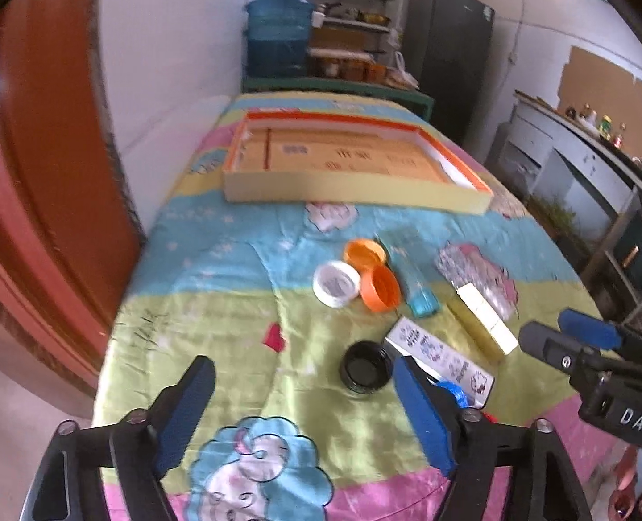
Q: The point at 391,133 farther than the point at 103,292 by?
A: 28.9 centimetres
Q: Please report the distance between the lens and the point at 251,361.
A: 14.4 centimetres
Q: Compute the depth of the point at 189,246 in camera coordinates.
A: 20.4 centimetres
Q: Which is the more faraway one, the point at 215,315 or the point at 537,247?
A: The point at 537,247
